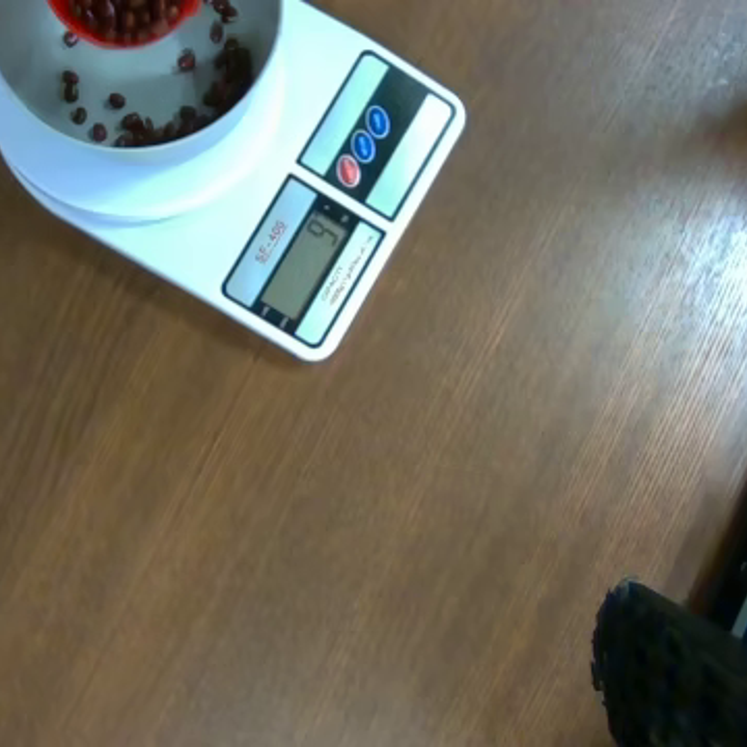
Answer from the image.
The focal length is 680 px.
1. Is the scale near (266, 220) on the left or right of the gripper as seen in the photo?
From the hand's current position, the scale is to the left.
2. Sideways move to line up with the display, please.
Measured sideways from the fingers, the position of the display is 1.0 cm right.
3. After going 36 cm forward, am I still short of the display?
no
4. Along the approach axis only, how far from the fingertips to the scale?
The along-axis distance from the fingertips to the scale works out to 25.4 cm.
